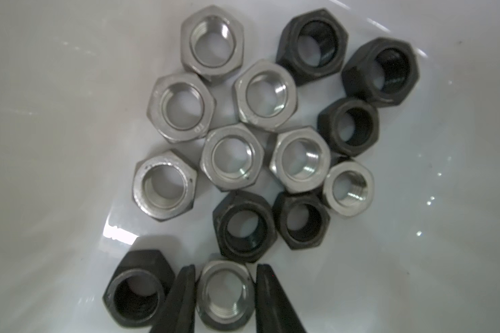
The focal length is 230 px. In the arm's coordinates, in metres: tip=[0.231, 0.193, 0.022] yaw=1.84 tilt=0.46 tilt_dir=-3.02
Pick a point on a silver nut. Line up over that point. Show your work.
Silver nut: pixel (225, 297)
Going straight down, the gripper lands at: (223, 272)
Error right in the picture ≈ 0.001 m
Error up in the picture ≈ -0.011 m
Picture right, in the arm's axes = (cos(yaw), sin(yaw)) = (cos(1.84), sin(1.84)) = (-0.266, 0.964)
Picture up, in the arm's axes = (-sin(yaw), cos(yaw)) = (-0.964, -0.266)
Move = error right × picture right + error up × picture up = 0.001 × (-0.266, 0.964) + (-0.011) × (-0.964, -0.266) = (0.010, 0.004) m
Target = tip + move = (0.231, 0.193) + (0.010, 0.004) = (0.241, 0.197) m
Length of the move = √(0.010² + 0.004²) = 0.011 m
Already lined up (within 0.02 m)? 0.011 < 0.02, so yes
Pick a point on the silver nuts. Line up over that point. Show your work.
Silver nuts: pixel (181, 106)
Going straight down, the gripper lands at: (223, 272)
Error right in the picture ≈ -0.019 m
Error up in the picture ≈ 0.067 m
Picture right, in the arm's axes = (cos(yaw), sin(yaw)) = (cos(1.84), sin(1.84)) = (-0.266, 0.964)
Picture up, in the arm's axes = (-sin(yaw), cos(yaw)) = (-0.964, -0.266)
Move = error right × picture right + error up × picture up = -0.019 × (-0.266, 0.964) + 0.067 × (-0.964, -0.266) = (-0.060, -0.036) m
Target = tip + move = (0.231, 0.193) + (-0.060, -0.036) = (0.171, 0.157) m
Length of the move = √((-0.060)² + (-0.036)²) = 0.070 m
Already lined up (within 0.02 m)? 0.070 ≥ 0.02, so no
